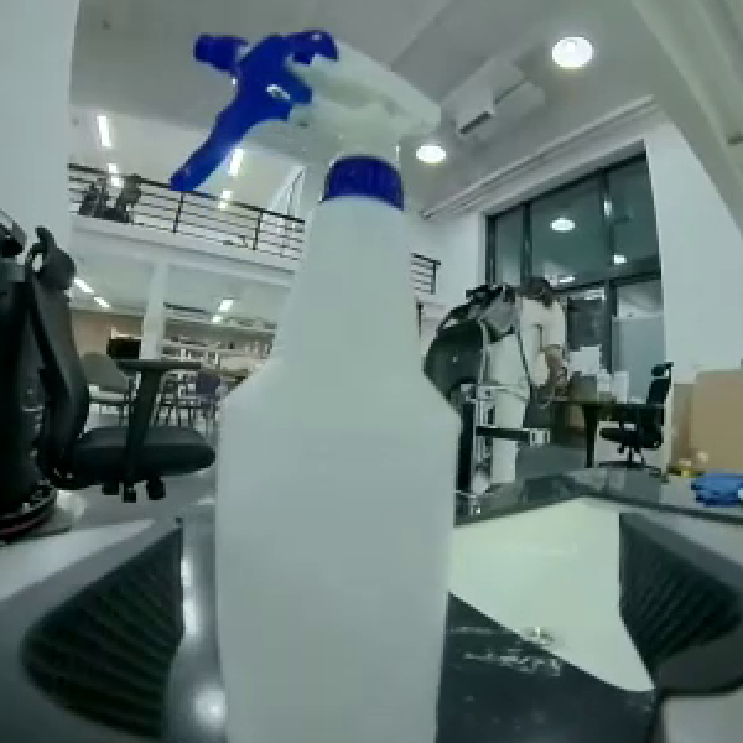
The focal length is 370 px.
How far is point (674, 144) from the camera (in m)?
3.876
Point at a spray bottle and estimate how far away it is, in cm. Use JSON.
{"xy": [335, 533], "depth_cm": 9.5}
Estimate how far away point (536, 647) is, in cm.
16.7
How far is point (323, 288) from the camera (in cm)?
11.5
